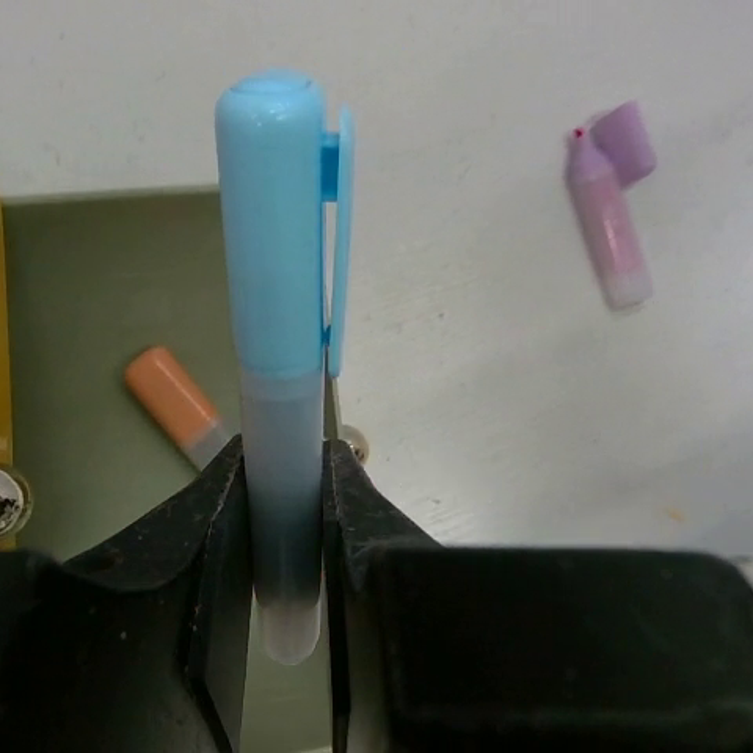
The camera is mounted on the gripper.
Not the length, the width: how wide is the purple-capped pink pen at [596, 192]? Approximately 1.1 inches.
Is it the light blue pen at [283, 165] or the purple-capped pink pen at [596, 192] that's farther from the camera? The purple-capped pink pen is further away.
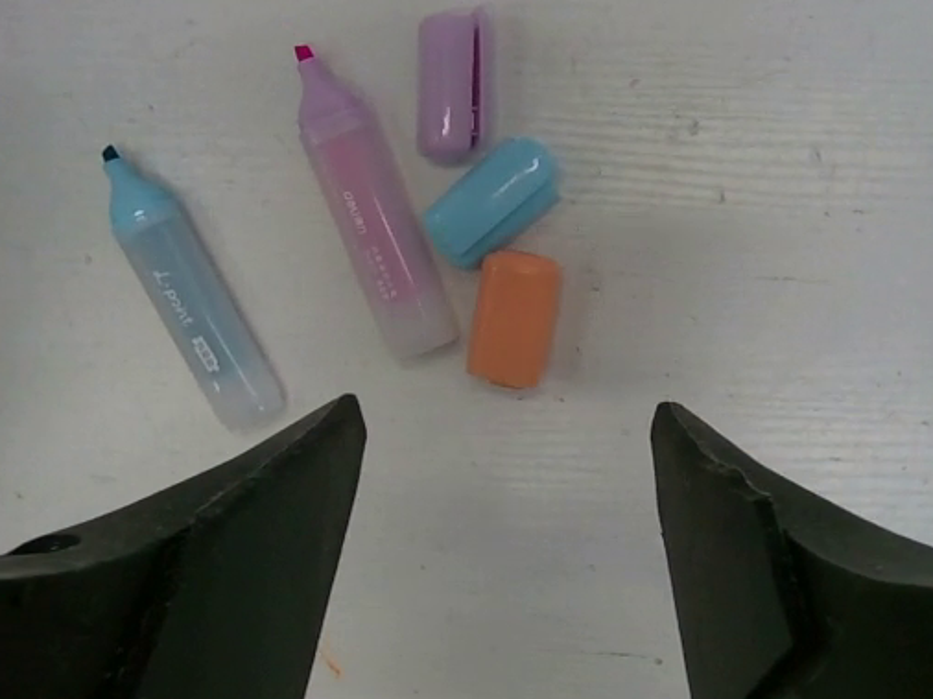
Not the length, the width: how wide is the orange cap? Approximately 0.9 inches.
